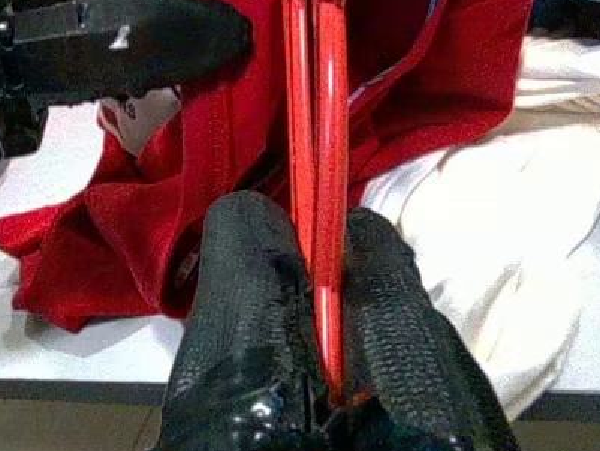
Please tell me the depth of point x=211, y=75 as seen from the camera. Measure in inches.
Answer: 7 in.
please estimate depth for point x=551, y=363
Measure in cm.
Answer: 19 cm.
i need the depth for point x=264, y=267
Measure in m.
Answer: 0.07 m.
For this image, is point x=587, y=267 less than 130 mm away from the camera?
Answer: Nope.
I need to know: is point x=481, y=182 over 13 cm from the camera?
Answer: Yep.
